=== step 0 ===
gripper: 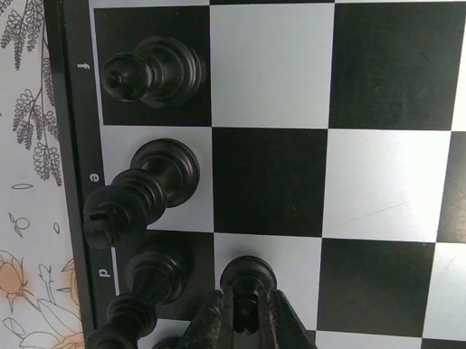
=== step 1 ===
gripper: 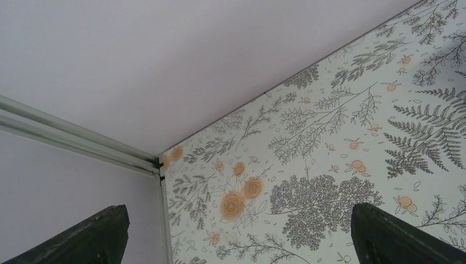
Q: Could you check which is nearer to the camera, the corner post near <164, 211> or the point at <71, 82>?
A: the point at <71, 82>
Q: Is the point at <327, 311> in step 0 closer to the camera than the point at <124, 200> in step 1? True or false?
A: true
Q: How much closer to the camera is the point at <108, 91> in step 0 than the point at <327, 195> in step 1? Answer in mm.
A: 213 millimetres
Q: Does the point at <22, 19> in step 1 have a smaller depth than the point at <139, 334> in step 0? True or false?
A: false
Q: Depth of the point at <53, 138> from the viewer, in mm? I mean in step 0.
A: ~134 millimetres
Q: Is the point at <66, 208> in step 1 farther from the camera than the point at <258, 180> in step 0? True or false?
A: true
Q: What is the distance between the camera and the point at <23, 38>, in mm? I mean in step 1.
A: ~250 millimetres
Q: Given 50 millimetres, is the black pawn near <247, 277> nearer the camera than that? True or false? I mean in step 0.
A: false
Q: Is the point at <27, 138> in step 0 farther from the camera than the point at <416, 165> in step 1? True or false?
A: false
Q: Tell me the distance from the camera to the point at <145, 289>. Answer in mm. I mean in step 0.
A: ~107 millimetres
